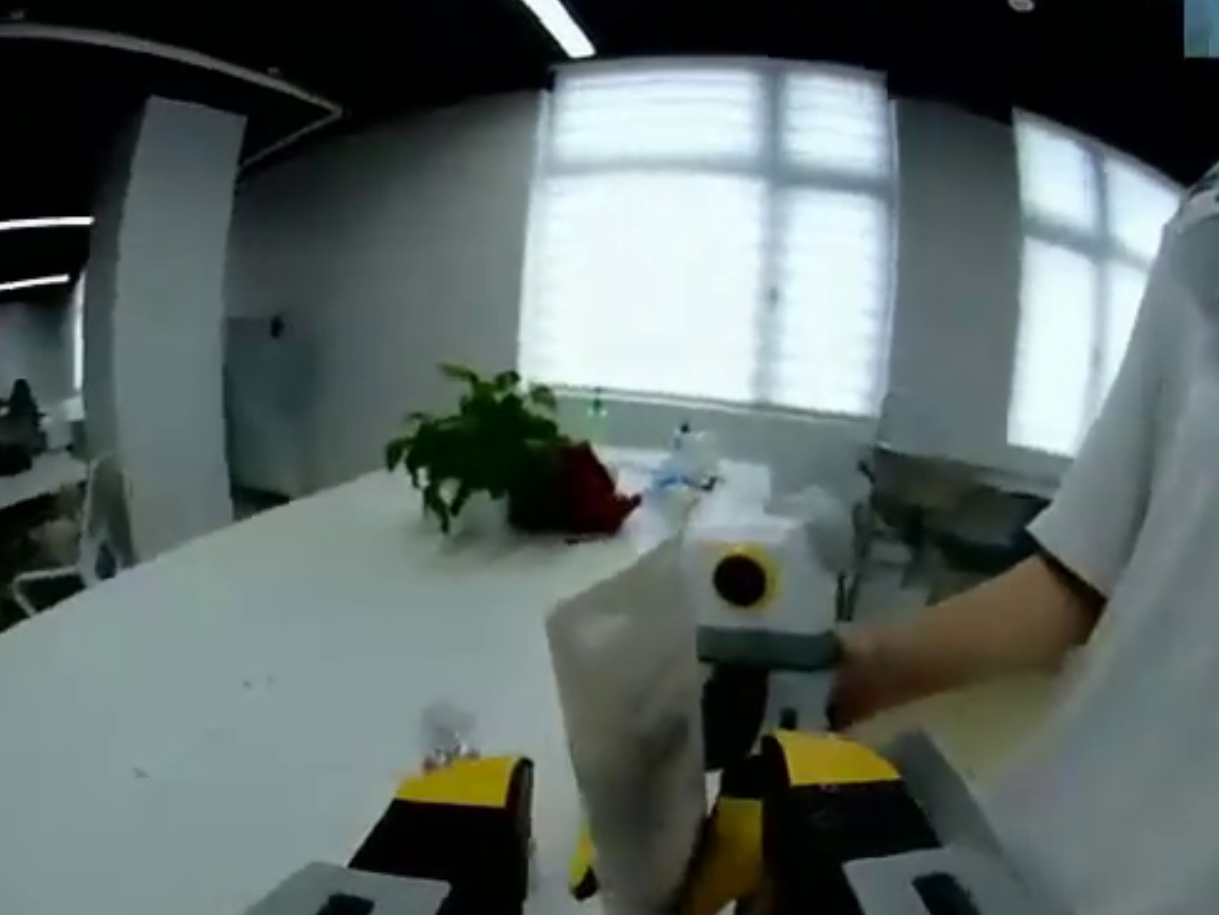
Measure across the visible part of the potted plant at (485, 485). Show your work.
Physical size ≈ 32.5 cm
Edge pixels: (441, 524), (557, 422)
Size in pixels = √((557 - 441)² + (524 - 422)²) = 154 px
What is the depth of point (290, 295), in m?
2.81
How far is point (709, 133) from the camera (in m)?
2.10
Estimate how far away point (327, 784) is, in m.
0.42
